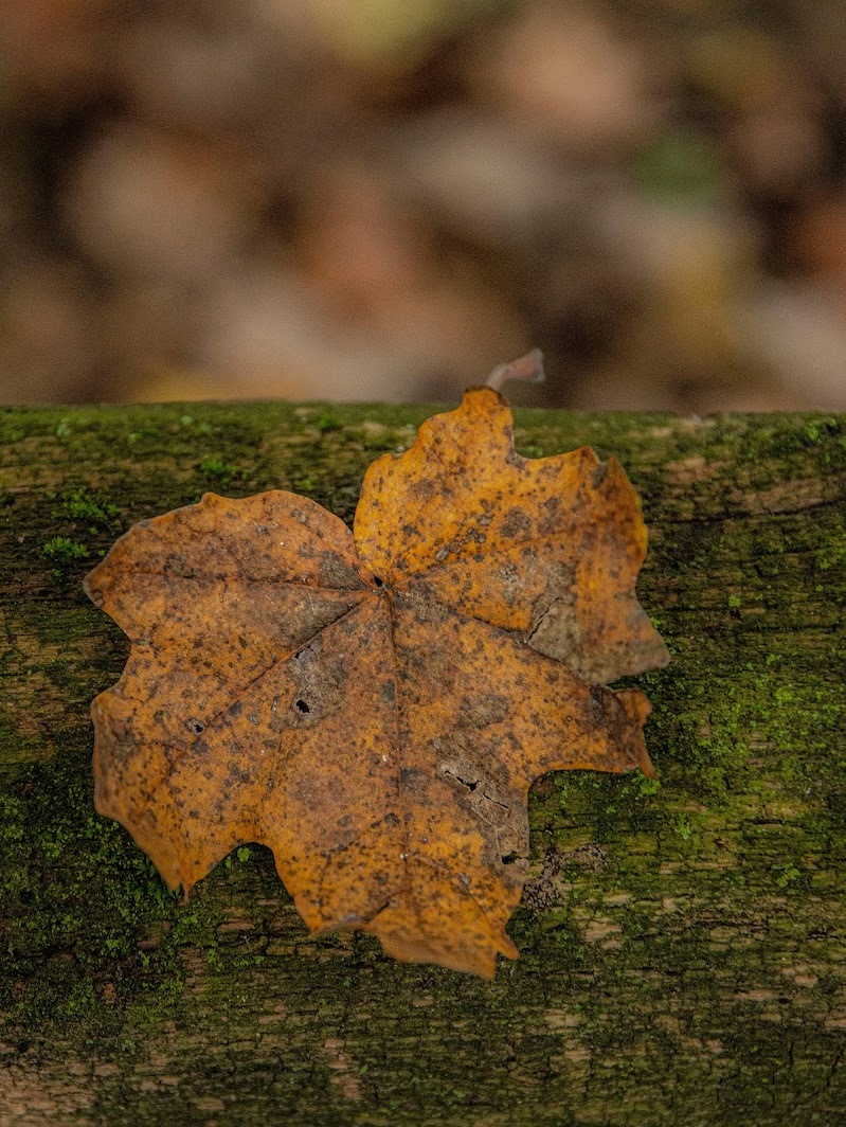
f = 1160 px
open gripper how much for the decayed leaf tissue at <379, 681>? No need to be exact.

4 inches

Work out how far the decayed leaf tissue at <379, 681> is from the camera's viewpoint.
(a) 19 inches (b) 7 inches (c) 12 inches

b

